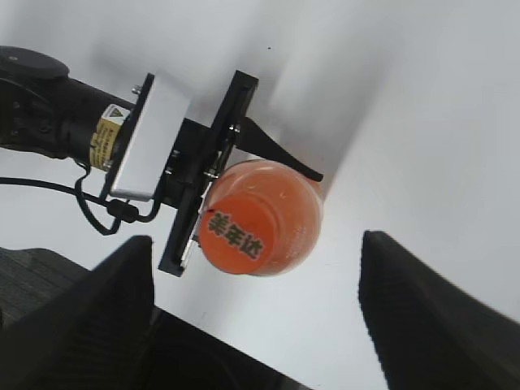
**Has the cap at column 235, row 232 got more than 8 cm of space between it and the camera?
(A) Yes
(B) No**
A

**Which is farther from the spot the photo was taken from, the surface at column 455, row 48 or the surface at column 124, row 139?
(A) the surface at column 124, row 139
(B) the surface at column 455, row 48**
B

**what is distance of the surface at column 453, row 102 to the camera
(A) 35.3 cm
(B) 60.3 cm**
A

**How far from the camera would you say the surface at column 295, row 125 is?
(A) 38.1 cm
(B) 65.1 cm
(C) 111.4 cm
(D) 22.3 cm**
A

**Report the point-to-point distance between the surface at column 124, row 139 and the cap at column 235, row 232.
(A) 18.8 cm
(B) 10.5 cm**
B

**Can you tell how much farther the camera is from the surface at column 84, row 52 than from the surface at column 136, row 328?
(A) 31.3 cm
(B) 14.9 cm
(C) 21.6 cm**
A

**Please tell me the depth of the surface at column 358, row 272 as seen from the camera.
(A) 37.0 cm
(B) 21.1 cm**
A

